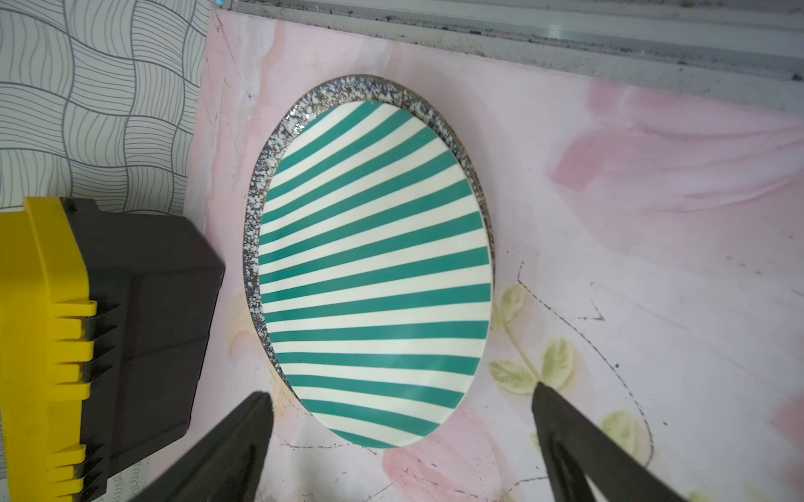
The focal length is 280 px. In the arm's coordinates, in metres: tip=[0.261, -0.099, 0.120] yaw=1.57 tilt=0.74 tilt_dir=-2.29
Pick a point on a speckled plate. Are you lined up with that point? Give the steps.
Speckled plate: at (260, 187)
Where the gripper would land if lowered straight down: (483, 336)
Offset right in the picture ≈ -0.237 m
Offset up in the picture ≈ 0.107 m
Picture right, in the arm's axes = (cos(yaw), sin(yaw)) = (cos(1.57), sin(1.57)) = (0.001, 1.000)
Picture up, in the arm's axes = (-sin(yaw), cos(yaw)) = (-1.000, 0.001)
Move = offset right * picture right + offset up * picture up = -0.237 * (0.001, 1.000) + 0.107 * (-1.000, 0.001) = (-0.107, -0.237) m
Target = tip + move = (0.261, -0.099) + (-0.107, -0.237) = (0.154, -0.336) m
Length of the move = sqrt((-0.107)^2 + (-0.237)^2) = 0.260 m
Lined up (within 0.02 m)? 0.260 >= 0.02, so no
